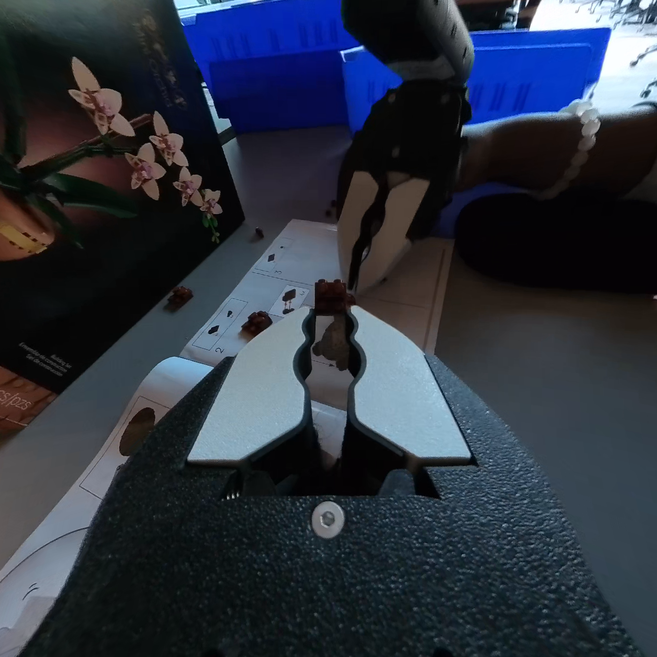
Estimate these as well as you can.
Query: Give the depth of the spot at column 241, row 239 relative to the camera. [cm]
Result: It's 30.1 centimeters away.
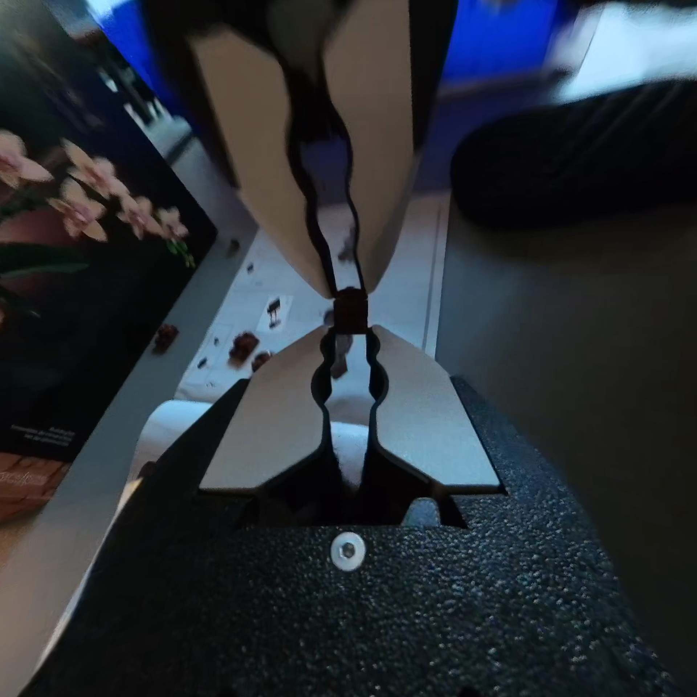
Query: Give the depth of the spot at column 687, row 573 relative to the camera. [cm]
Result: It's 10.2 centimeters away.
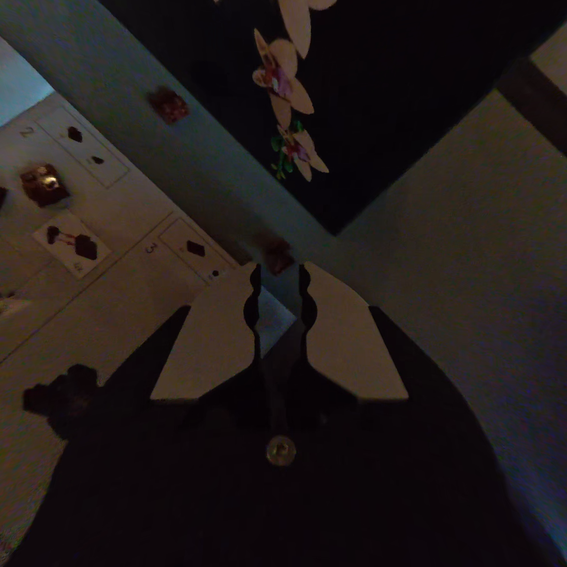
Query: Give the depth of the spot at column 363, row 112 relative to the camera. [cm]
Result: It's 7.7 centimeters away.
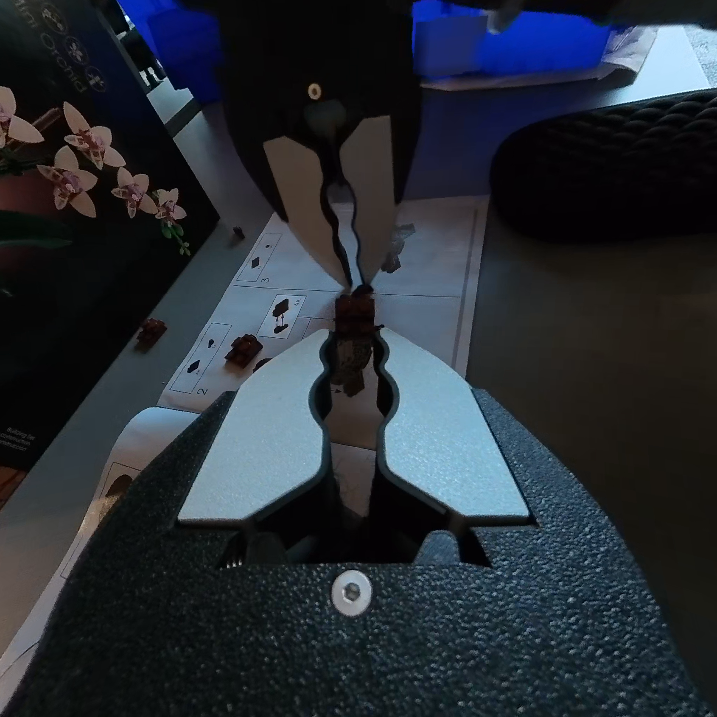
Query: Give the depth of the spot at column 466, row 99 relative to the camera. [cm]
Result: It's 34.1 centimeters away.
